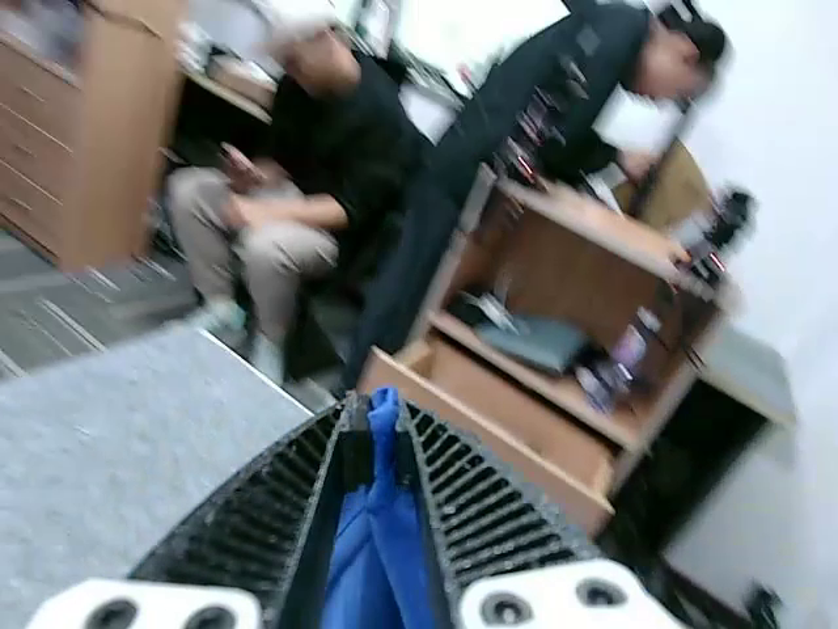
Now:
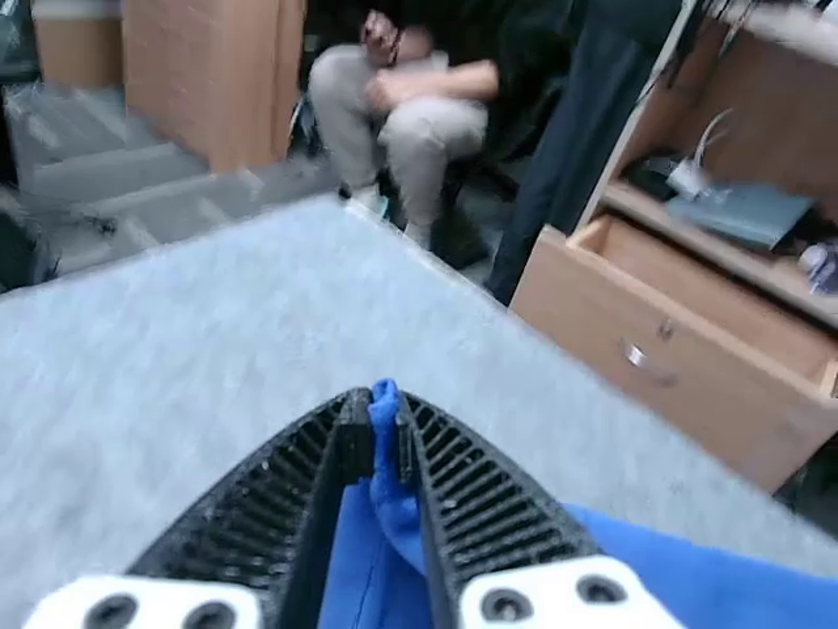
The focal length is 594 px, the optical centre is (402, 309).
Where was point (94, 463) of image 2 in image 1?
out of view
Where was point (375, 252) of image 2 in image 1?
[229, 375]
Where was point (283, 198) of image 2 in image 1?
[137, 302]
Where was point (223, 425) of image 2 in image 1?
[86, 531]
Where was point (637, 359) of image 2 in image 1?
hidden
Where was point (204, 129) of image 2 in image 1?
[59, 229]
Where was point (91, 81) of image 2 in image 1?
out of view
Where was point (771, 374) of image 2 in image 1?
[557, 476]
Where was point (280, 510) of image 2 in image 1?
on the gripper
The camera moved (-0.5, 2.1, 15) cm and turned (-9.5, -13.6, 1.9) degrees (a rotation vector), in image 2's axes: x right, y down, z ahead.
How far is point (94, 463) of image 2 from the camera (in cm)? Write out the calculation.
Same point in image 1: out of view, so can't triangulate
Depth by eye ≈ 38.8 cm
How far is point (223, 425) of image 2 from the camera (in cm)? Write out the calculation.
Same point in image 1: (86, 531)
Lens distortion: small
With the camera's turn undone = (86, 531) rotated by (9.5, 13.6, -1.9) degrees = (264, 417)
Parallax in x = 264 − 223 = 41 px
Pixels from centre = 264 − 402 = -138 px
Depth = (focal length × move right − pixels from centre × move ahead) ÷ parallax = (594 × (-0.5) − (-138) × 15) ÷ 41 = (-297 − (-2070)) ÷ 41 = 1773 ÷ 41 = 43.2 cm
